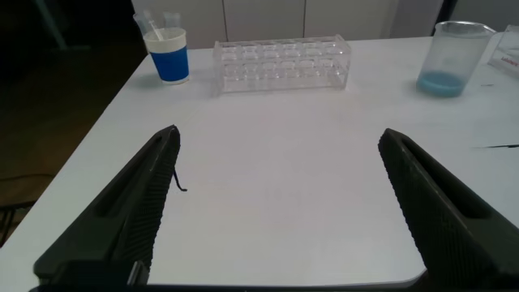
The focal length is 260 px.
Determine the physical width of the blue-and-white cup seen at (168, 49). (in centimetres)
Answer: 6.2 cm
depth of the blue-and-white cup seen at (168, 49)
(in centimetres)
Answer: 47.4 cm
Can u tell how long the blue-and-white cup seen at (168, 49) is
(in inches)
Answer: 4.2 in
